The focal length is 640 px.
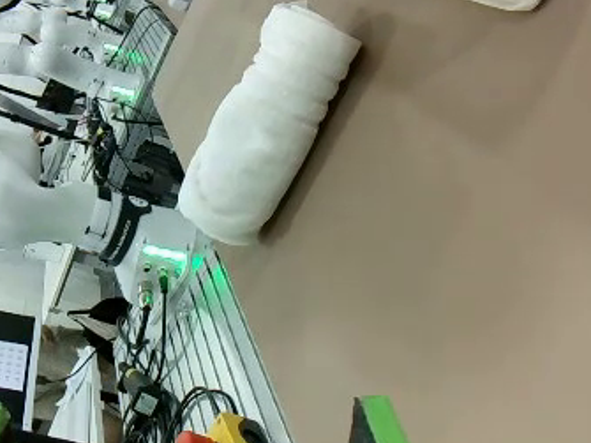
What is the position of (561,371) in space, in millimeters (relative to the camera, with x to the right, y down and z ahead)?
(127, 68, 277)

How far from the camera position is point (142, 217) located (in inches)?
42.18

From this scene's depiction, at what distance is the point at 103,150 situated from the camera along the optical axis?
229.4 cm

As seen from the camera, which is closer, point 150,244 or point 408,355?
point 408,355

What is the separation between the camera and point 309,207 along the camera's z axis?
0.530m

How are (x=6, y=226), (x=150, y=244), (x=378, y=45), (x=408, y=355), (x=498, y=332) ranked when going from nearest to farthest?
(x=498, y=332) < (x=408, y=355) < (x=378, y=45) < (x=6, y=226) < (x=150, y=244)

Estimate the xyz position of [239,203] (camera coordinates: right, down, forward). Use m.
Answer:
(-0.047, -0.015, 0.533)

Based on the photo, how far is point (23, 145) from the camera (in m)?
0.974

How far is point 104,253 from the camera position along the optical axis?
1.067 m

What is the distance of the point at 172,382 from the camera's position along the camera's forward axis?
1.028 m

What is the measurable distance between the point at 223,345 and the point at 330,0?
0.513 metres

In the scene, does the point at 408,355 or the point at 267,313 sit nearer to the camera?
the point at 408,355

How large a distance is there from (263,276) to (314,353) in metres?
0.122

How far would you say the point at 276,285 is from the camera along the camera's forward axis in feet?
1.762

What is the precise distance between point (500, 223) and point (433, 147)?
0.296 ft

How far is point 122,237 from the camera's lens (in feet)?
3.502

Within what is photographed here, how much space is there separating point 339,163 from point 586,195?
243mm

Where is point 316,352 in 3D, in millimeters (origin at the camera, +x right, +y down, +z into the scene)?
(16, 93, 452)

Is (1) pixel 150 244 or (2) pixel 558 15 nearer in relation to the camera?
(2) pixel 558 15

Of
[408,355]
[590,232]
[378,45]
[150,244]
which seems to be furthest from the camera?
[150,244]

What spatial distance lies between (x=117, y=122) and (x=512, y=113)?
1.994 m

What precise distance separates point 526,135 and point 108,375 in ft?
4.150

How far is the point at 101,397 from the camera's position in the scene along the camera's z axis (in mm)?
1348
